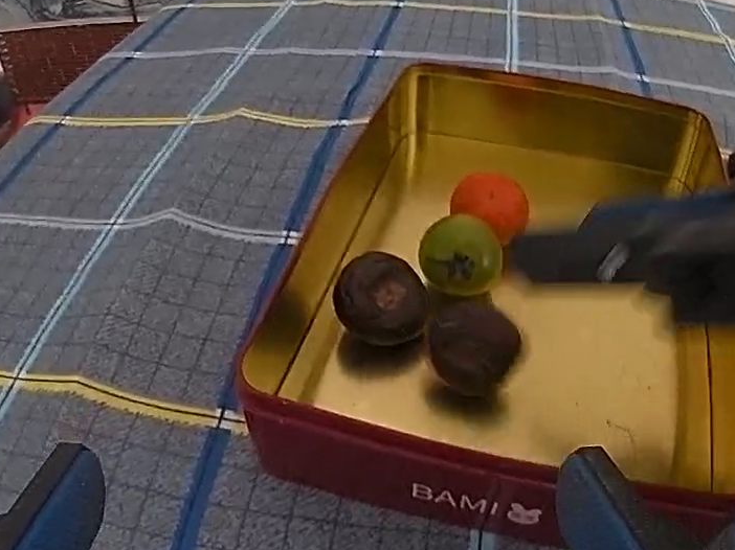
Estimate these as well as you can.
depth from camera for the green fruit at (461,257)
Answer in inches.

10.4

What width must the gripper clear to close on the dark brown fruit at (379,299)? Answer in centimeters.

4.0

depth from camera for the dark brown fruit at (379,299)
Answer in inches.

10.0

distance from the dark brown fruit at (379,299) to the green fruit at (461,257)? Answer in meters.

0.040

